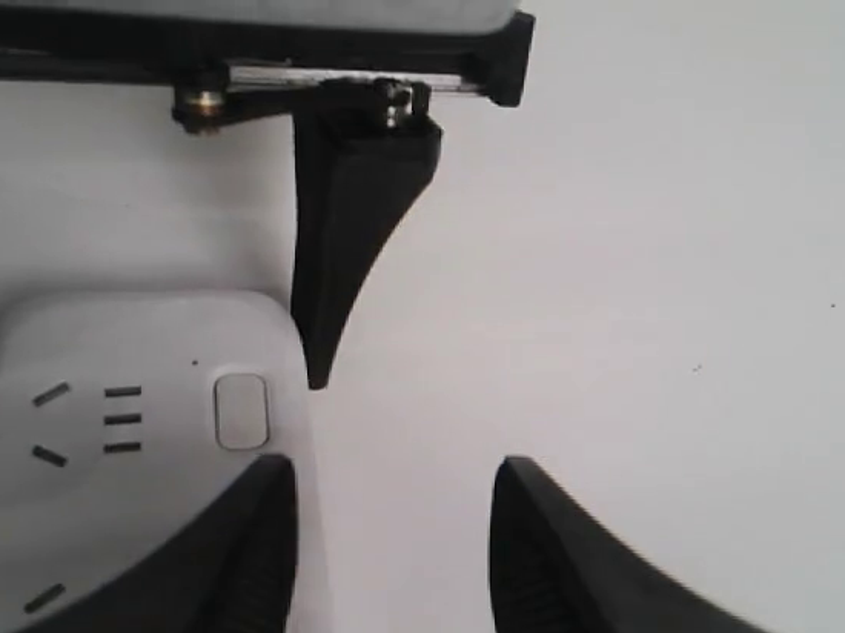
Input: distance from camera to the switch?
Output: 171 mm
Input: I'm about to grab the switch. How wide is it?
Output: 11 mm
Input: how long the switch is?
Output: 18 mm
